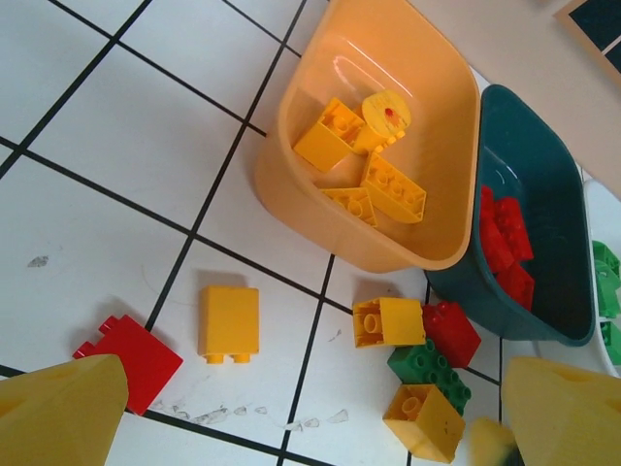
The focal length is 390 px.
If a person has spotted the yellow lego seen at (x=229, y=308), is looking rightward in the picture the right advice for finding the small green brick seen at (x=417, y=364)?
Yes.
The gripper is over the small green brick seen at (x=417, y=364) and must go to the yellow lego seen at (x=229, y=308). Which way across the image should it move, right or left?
Left.
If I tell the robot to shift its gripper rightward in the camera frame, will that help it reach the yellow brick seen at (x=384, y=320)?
Yes.
